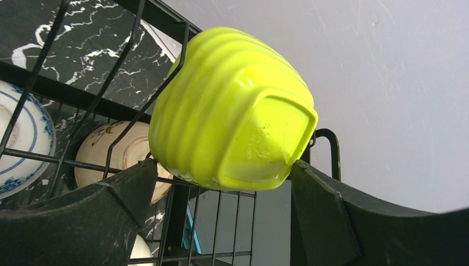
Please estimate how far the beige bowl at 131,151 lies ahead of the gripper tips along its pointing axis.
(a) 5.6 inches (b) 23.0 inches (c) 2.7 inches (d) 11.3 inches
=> c
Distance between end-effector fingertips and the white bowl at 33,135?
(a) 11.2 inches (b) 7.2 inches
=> b
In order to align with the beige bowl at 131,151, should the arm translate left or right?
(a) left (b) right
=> a
